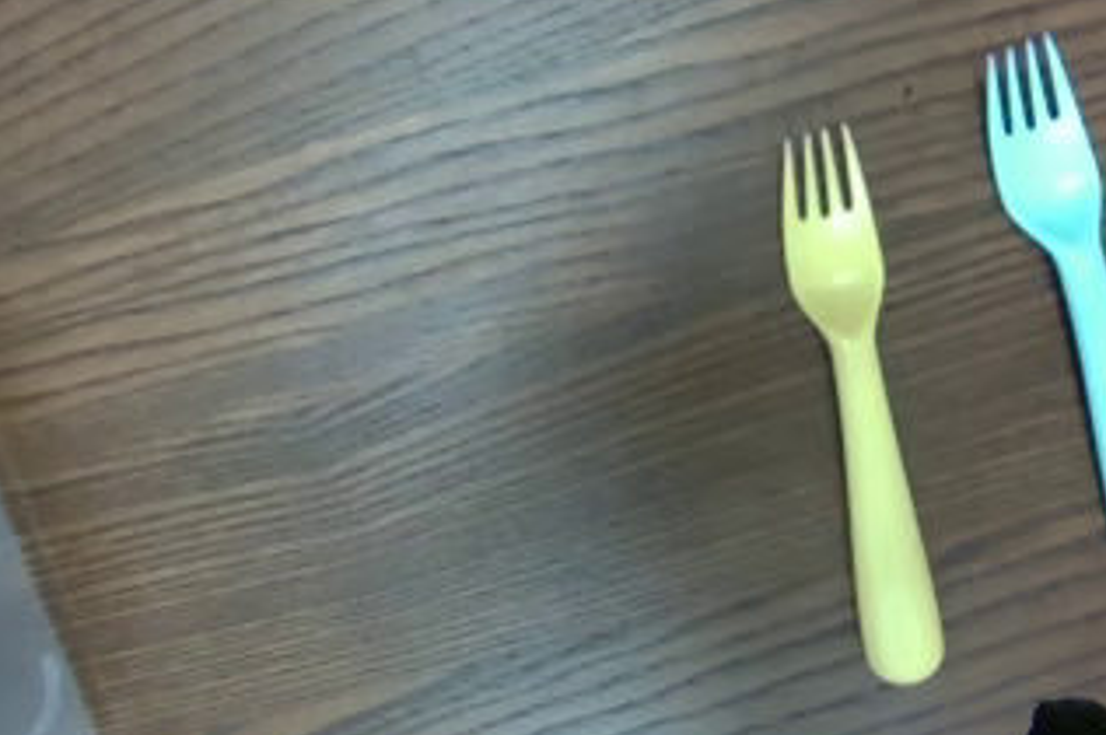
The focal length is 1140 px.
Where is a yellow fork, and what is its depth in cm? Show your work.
Location: (831, 236)
Opposite edges: (808, 137), (917, 679)
Apparent span = √((917 - 808)² + (679 - 137)²) = 553 px
Physical span ≈ 15.7 cm
Distance = focal length × physical span / apparent span = 1140 × 15.7 / 553 = 32.4 cm
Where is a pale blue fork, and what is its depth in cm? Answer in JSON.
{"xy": [1041, 141], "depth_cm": 29.8}
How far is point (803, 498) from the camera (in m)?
0.328
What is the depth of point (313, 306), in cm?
33.7
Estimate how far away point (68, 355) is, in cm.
34.9
